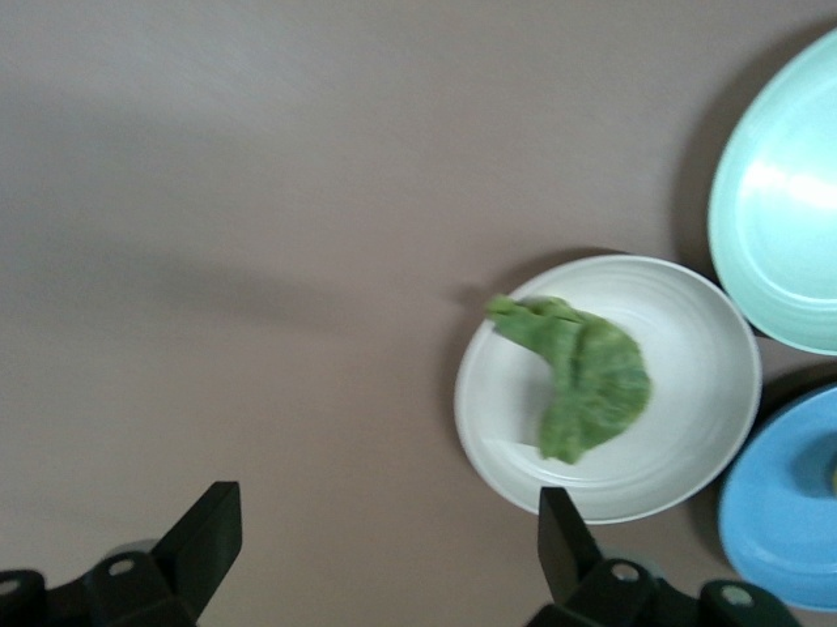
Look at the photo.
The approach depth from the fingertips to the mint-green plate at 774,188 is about 0.151 meters.
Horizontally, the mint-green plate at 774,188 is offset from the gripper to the right.
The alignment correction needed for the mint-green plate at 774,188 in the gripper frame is 0.222 meters right and 0.128 meters up.
